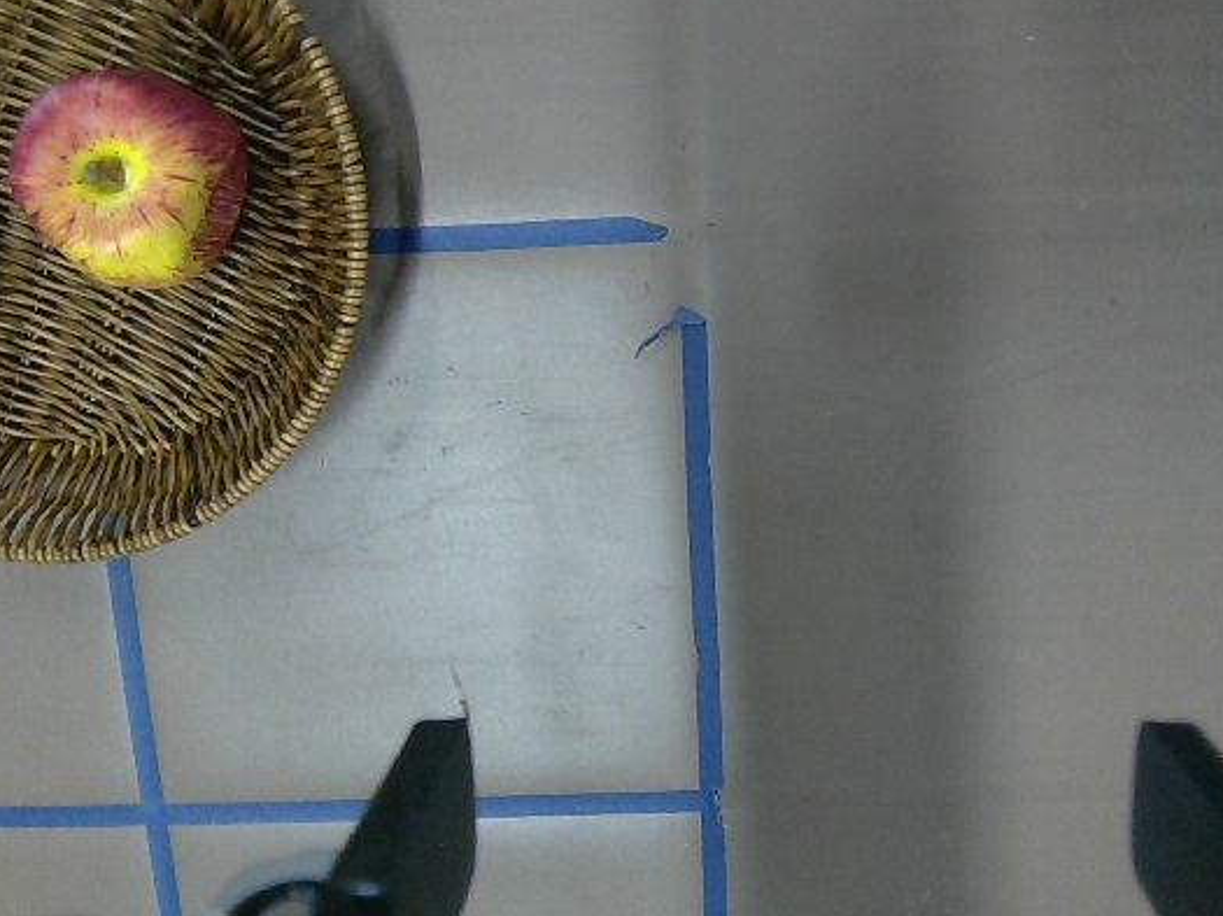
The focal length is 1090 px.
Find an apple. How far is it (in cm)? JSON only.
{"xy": [129, 173], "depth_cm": 35.1}
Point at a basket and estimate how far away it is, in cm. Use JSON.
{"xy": [108, 413], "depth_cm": 41.8}
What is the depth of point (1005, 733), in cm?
44.7
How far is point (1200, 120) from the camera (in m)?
0.396
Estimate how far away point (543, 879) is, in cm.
46.1
